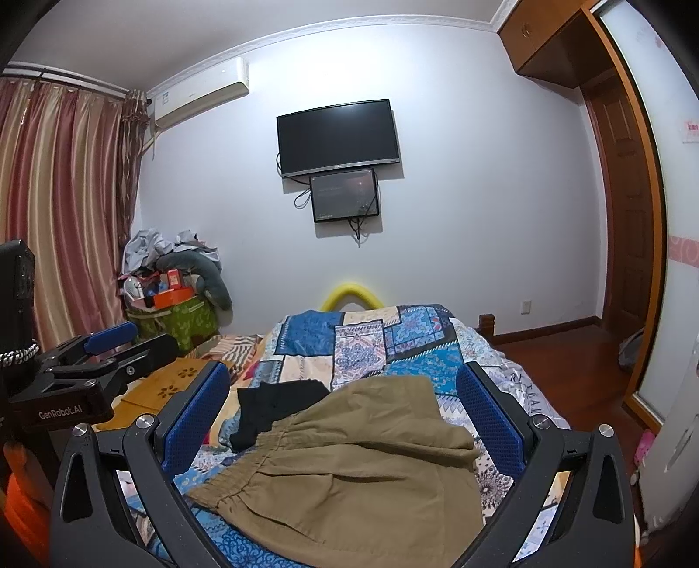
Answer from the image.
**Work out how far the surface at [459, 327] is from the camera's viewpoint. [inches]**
That's 29.4 inches.

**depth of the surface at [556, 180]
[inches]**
About 53.2 inches.

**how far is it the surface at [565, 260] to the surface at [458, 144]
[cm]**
Straight line: 115.0 centimetres.

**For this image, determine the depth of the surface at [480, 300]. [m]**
Roughly 1.622 metres from the viewpoint.

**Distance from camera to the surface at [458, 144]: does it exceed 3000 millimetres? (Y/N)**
N

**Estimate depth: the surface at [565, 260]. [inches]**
Roughly 58.2 inches.

